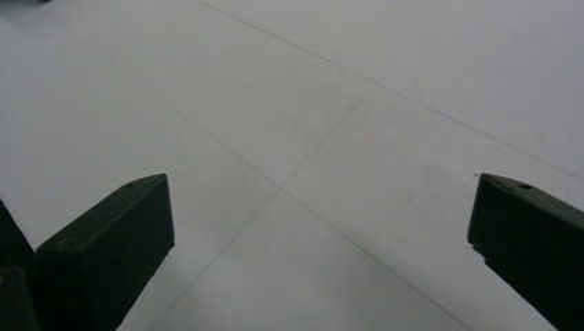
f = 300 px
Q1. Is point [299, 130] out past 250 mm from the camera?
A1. no

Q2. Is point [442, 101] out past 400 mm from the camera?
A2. no

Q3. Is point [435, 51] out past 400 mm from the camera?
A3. no

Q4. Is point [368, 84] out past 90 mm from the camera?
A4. yes

